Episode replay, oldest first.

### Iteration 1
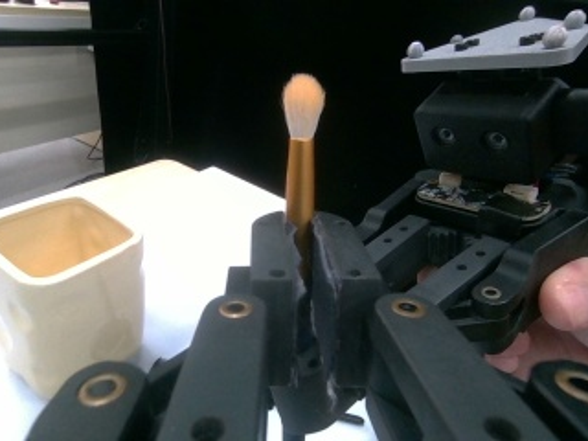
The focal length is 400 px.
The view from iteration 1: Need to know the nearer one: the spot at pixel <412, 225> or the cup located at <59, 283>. spot at pixel <412, 225>
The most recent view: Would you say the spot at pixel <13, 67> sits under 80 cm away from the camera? no

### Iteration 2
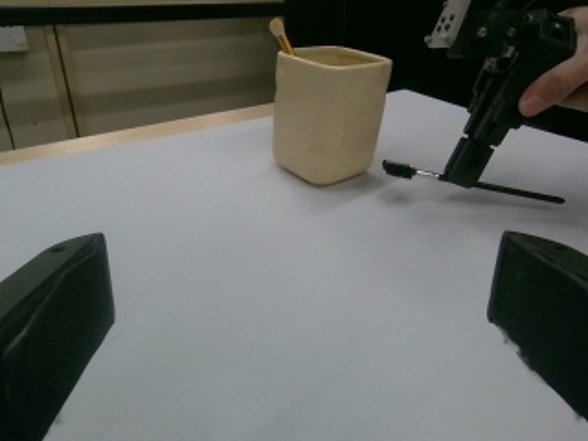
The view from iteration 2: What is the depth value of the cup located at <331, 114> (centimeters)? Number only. 33.7
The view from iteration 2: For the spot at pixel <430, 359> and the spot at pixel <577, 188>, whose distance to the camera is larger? spot at pixel <577, 188>
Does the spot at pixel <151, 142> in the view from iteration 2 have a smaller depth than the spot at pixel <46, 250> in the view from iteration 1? no
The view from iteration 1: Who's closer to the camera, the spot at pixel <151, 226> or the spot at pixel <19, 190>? spot at pixel <151, 226>
